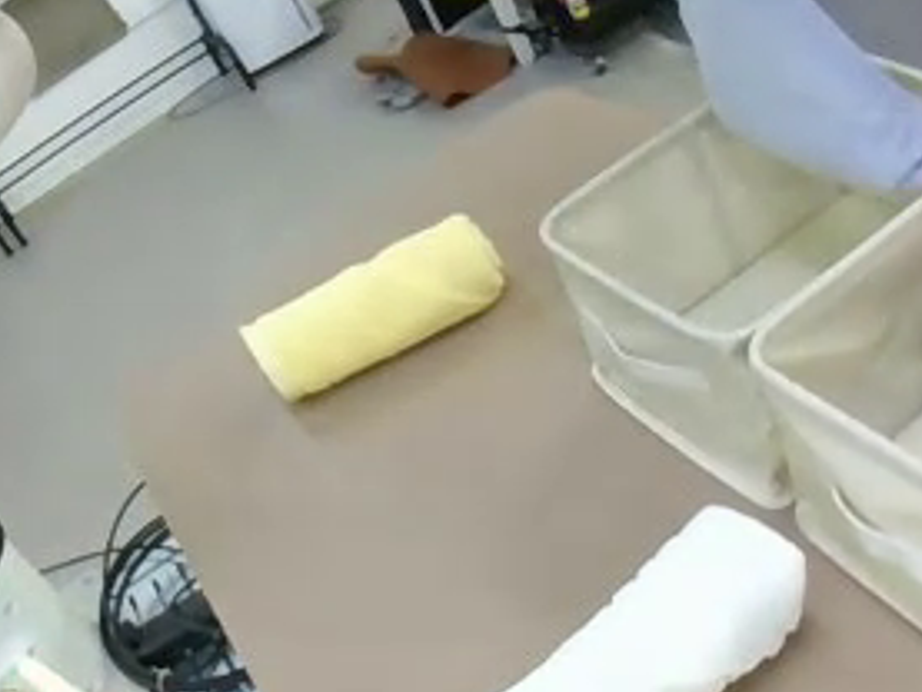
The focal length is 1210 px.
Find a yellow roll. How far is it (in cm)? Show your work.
Location: (431, 284)
Endpoints: (261, 367), (493, 251)
Span in pixels = sqrt((493 - 261)^2 + (367 - 251)^2) = 259 px
Real span ≈ 21.1 cm
Depth = focal length * real span / span in pixels = 1210 * 21.1 / 259 = 98.6 cm
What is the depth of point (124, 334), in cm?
313.9
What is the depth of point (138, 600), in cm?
111.3
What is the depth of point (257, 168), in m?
3.559
